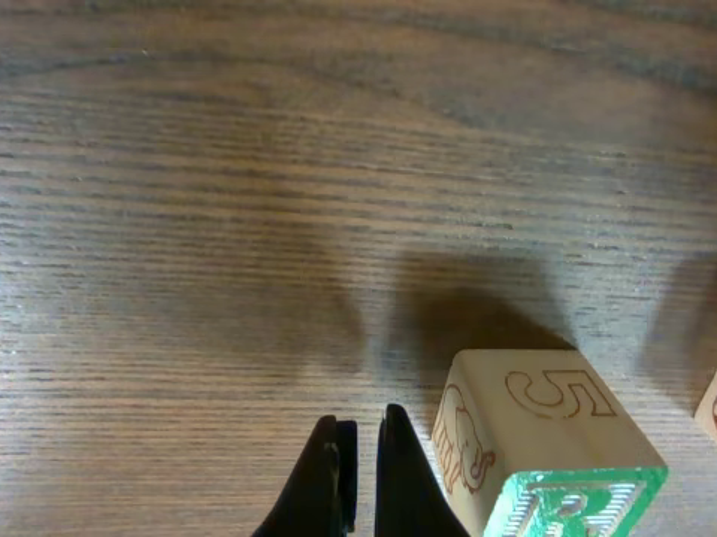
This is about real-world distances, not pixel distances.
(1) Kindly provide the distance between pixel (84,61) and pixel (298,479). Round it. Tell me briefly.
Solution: Straight-line distance, pixel (84,61) to pixel (298,479): 0.07 m.
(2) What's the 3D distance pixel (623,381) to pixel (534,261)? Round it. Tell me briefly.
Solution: As the crow flies, pixel (623,381) to pixel (534,261) is 0.05 m.
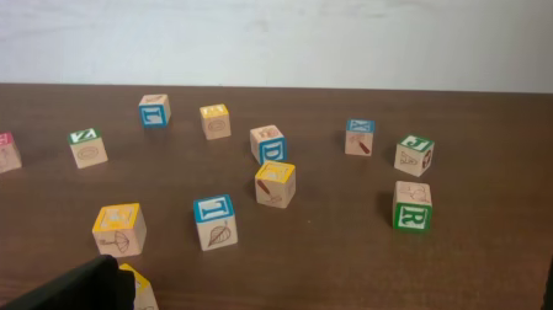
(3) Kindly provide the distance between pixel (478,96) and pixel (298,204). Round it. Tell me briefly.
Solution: Straight-line distance, pixel (478,96) to pixel (298,204): 0.38 m.
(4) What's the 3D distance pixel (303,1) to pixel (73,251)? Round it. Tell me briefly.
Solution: As the crow flies, pixel (303,1) to pixel (73,251) is 0.42 m.
